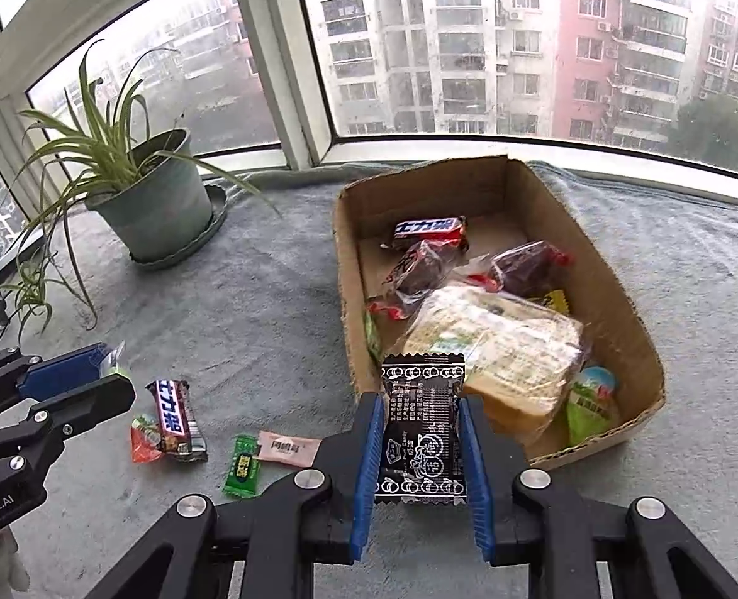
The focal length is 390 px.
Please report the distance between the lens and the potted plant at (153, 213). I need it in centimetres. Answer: Close to 36.7 centimetres.
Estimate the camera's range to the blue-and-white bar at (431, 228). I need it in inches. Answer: Depth: 12.7 inches.
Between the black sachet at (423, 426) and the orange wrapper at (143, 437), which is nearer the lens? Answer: Pretty sure it's the black sachet.
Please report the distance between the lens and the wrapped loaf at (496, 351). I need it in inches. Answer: About 8.5 inches from the camera.
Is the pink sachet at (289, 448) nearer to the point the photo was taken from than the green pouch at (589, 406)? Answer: No
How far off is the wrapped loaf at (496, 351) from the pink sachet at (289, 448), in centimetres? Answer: Close to 15.1 centimetres.
